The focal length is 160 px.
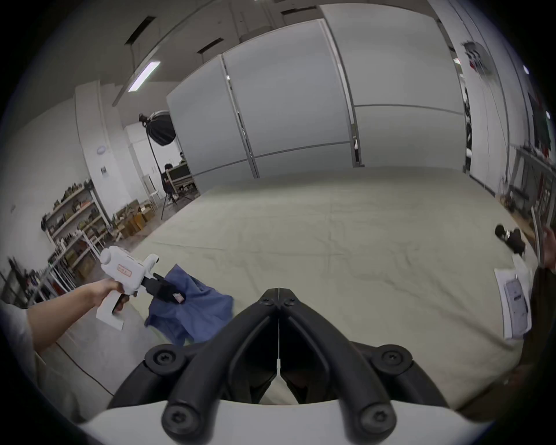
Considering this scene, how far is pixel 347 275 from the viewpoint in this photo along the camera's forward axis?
355mm

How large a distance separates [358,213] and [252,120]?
4.462ft

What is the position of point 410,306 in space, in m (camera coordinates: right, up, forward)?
(0.271, -0.171, 0.236)

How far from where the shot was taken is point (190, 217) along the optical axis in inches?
36.22

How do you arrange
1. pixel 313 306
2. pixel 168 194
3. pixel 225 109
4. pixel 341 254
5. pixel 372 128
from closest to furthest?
pixel 313 306 < pixel 341 254 < pixel 372 128 < pixel 225 109 < pixel 168 194

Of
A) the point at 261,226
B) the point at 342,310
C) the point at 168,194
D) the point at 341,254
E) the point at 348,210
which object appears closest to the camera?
the point at 342,310

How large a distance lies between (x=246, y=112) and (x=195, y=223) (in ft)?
3.87

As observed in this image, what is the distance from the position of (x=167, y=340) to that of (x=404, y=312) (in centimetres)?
57.5

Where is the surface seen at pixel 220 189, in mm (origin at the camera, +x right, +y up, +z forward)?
(-453, 262, 1241)

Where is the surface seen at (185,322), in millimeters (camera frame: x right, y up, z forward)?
(-211, -229, 296)

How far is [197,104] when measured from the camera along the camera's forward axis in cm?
138.6

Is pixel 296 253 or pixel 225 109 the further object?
pixel 225 109

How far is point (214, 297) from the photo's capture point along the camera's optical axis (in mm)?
357

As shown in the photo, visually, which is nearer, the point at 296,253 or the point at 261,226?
the point at 296,253

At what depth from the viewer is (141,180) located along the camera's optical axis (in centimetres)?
428.3

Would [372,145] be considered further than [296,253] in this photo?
Yes

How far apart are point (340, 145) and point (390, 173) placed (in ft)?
2.07

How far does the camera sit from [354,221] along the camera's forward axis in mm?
511

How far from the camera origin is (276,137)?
140.2 cm

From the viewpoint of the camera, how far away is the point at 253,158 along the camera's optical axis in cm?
159.4

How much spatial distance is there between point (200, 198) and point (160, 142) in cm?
287.3

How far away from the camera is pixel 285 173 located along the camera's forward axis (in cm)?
157.7

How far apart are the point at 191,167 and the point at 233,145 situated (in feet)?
2.48
